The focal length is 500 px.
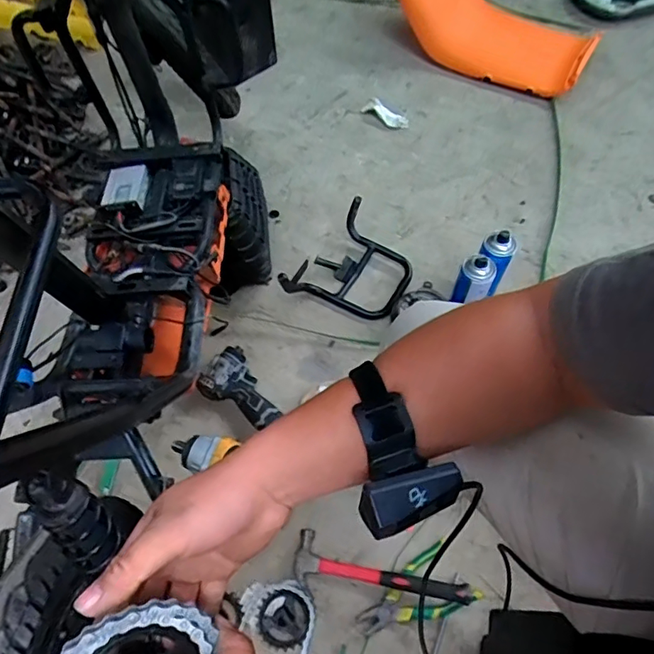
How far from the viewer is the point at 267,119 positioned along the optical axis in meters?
1.145

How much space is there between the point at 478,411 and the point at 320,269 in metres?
0.700

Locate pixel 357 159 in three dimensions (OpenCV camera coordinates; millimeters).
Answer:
(69, -373, 1104)

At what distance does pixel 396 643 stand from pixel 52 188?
1.105 meters

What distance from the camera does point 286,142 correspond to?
1.115 m

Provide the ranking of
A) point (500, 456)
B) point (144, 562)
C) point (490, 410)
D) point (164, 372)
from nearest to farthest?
point (144, 562) → point (490, 410) → point (500, 456) → point (164, 372)

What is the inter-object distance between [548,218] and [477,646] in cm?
81.2

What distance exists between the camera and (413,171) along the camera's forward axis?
3.526 feet

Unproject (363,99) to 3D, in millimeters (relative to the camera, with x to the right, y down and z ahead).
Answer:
(82, -511, 1115)

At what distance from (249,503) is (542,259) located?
90.6cm

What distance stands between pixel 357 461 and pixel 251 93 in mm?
1057

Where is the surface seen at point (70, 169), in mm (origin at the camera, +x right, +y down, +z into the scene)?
(-570, -349, 1104)

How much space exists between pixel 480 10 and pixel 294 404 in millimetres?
871

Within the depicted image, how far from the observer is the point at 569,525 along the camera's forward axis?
1.329 feet

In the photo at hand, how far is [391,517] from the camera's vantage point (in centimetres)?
32.0

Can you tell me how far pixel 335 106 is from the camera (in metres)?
1.129

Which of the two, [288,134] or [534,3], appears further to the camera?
[288,134]

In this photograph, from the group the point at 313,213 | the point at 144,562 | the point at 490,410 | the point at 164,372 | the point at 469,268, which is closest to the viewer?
the point at 144,562

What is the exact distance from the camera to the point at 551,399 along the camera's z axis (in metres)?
0.353

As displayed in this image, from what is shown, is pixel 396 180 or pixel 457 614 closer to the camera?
pixel 457 614

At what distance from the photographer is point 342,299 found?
1015 mm

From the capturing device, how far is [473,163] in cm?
109.1

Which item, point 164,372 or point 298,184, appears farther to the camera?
point 298,184
